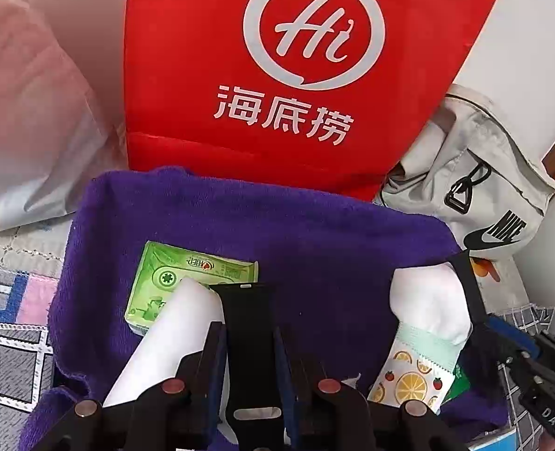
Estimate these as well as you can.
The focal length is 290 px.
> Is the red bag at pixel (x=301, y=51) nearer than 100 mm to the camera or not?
No.
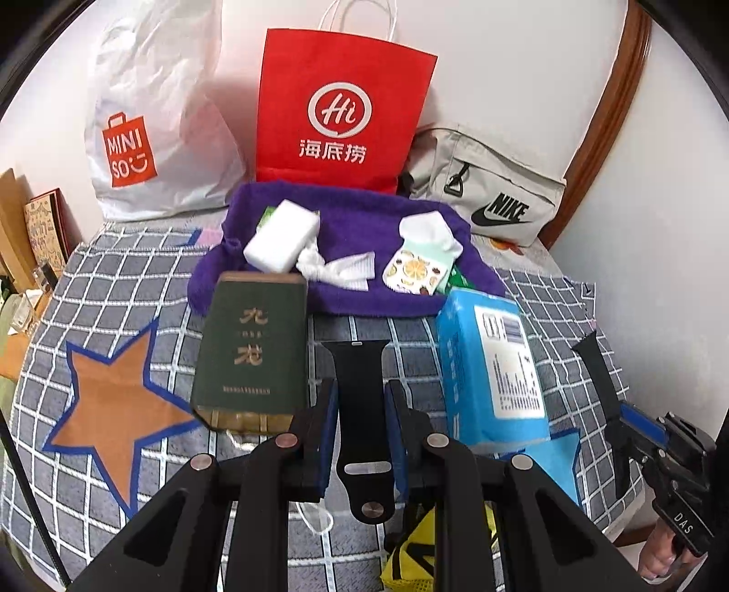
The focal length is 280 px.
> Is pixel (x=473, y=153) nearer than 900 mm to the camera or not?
Yes.
